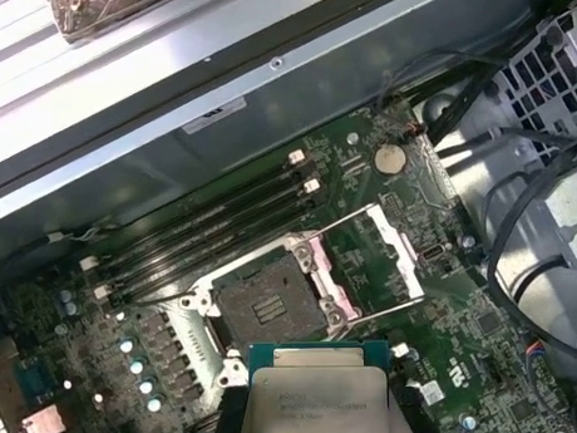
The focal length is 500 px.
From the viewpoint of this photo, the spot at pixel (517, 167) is 0.339 metres away.
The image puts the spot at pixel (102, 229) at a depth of 0.321 metres.
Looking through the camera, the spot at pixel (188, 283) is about 0.324 metres away.
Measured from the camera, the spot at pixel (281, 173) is 0.325 metres away.
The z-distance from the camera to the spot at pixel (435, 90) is 0.344 metres.
